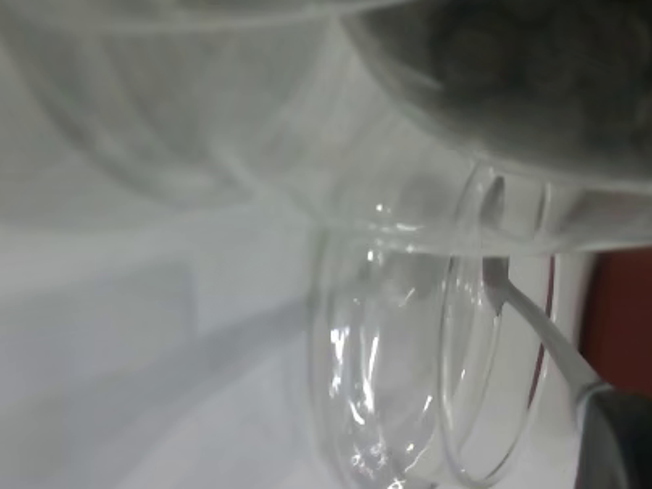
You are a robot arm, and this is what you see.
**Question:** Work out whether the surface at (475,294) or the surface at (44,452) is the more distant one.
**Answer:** surface at (475,294)

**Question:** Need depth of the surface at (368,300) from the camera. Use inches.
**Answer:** 8.4

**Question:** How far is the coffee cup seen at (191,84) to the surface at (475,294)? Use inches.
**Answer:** 5.5

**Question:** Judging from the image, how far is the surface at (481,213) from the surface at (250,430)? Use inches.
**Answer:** 4.4

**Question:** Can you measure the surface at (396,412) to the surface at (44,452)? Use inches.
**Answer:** 4.6

